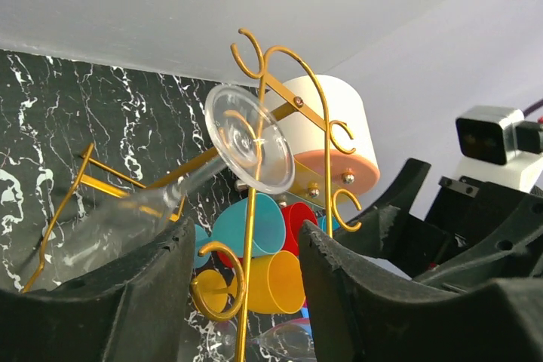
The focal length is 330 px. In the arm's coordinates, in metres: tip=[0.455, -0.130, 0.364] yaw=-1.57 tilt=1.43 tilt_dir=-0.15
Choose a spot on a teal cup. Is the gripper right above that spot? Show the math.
Teal cup: at (228, 229)
Where the gripper would land: (24, 300)
Error right in the picture ≈ 0.186 m
Error up in the picture ≈ 0.099 m
Picture right, in the arm's axes = (cos(yaw), sin(yaw)) = (cos(-1.57), sin(-1.57)) = (0.001, -1.000)
Picture up, in the arm's axes = (-sin(yaw), cos(yaw)) = (1.000, 0.001)
Move = error right · picture right + error up · picture up = 0.186 · (0.001, -1.000) + 0.099 · (1.000, 0.001) = (0.099, -0.186) m
Target = tip + move = (0.455, -0.130) + (0.099, -0.186) = (0.554, -0.316) m
Length of the move = √(0.099² + (-0.186)²) = 0.211 m
Lined up (within 0.02 m)? 0.211 ≥ 0.02, so no
